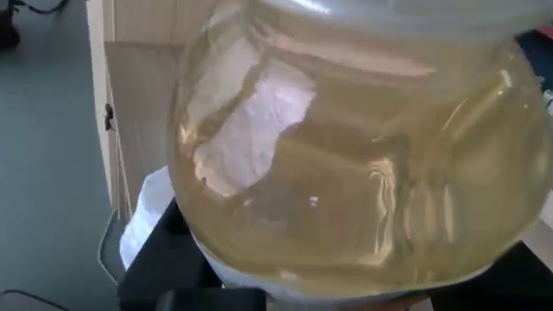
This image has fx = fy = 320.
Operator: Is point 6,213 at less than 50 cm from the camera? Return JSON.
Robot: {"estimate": false}
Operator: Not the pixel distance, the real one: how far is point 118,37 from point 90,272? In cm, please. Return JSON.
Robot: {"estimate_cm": 77.2}
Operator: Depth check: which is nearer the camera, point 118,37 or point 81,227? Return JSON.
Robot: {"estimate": "point 118,37"}
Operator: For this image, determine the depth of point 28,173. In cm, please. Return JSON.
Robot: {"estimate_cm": 121.8}
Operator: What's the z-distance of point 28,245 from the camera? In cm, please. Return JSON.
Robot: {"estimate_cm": 104.1}
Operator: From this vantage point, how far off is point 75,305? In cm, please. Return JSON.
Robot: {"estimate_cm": 95.6}
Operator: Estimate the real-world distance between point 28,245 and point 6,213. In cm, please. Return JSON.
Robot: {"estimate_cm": 15.7}
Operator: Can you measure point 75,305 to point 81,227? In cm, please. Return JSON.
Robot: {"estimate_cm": 27.8}
